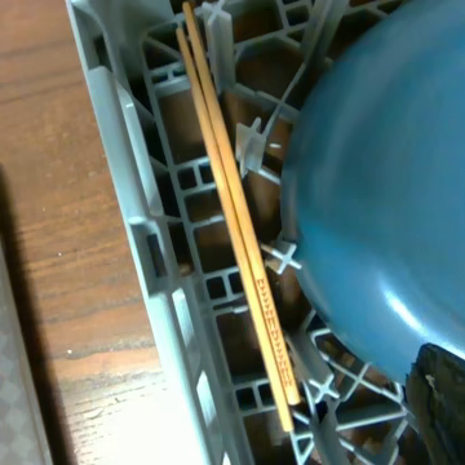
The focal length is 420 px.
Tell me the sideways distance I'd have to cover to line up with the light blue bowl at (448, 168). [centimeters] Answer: Looks like 9.4 cm to the right.
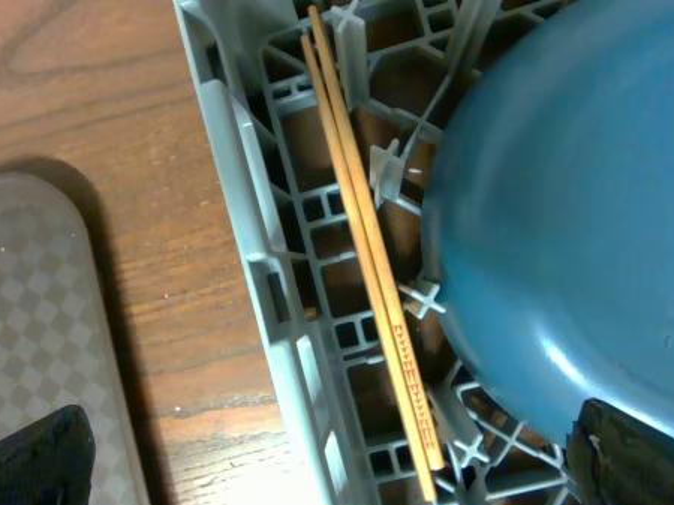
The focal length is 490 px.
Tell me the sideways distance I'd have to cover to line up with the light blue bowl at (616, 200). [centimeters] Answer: Looks like 9.5 cm to the right.
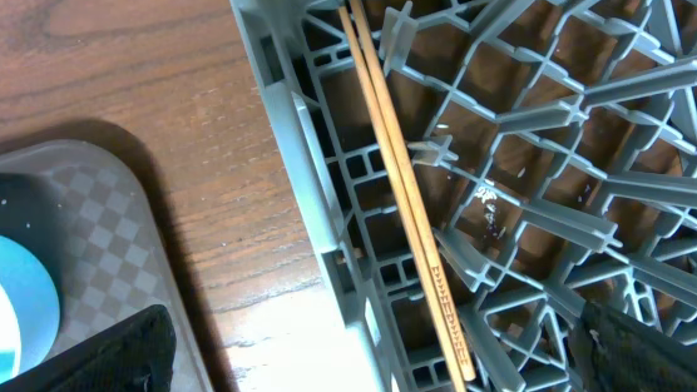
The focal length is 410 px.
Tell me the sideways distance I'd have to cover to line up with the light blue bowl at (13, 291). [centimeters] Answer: Looks like 19.1 cm to the left.
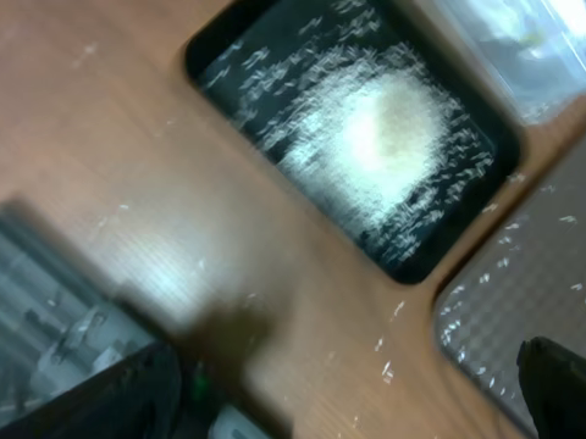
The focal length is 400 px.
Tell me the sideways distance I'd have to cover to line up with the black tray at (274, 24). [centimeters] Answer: Looks like 6.3 cm to the left.
